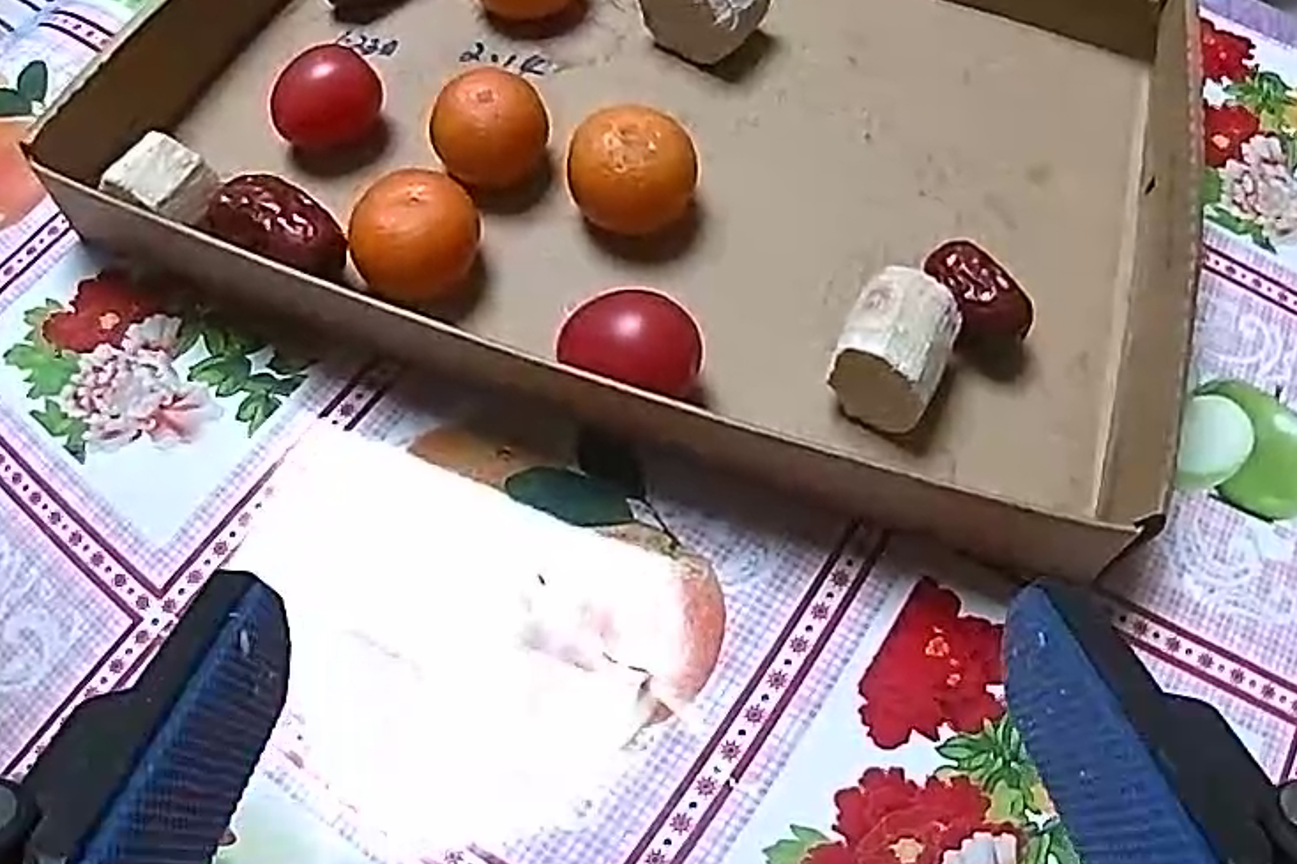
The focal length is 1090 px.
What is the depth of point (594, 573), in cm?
23.8
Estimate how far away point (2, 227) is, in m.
0.30
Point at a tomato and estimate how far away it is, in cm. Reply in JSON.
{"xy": [626, 333], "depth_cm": 24.3}
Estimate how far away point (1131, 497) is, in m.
0.22
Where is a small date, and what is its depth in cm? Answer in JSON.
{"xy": [988, 301], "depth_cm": 25.6}
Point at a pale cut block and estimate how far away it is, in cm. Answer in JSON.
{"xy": [900, 333], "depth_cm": 24.0}
